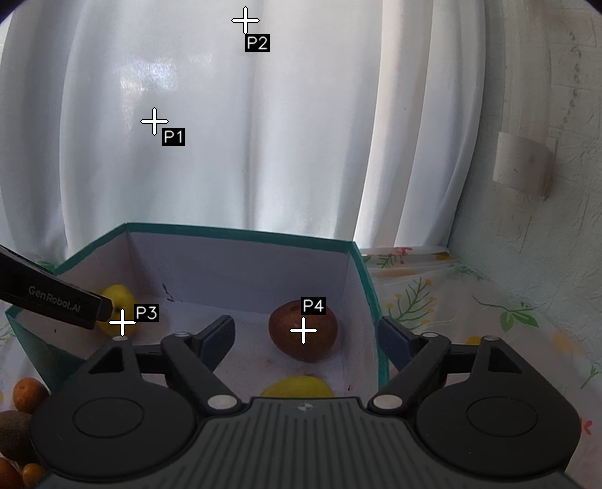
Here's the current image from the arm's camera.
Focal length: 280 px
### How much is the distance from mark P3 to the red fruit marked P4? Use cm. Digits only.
18.5

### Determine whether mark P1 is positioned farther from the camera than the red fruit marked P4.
Yes

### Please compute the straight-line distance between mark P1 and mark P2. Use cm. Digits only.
18.7

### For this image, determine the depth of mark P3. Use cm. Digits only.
23.7

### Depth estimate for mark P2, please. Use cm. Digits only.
27.4

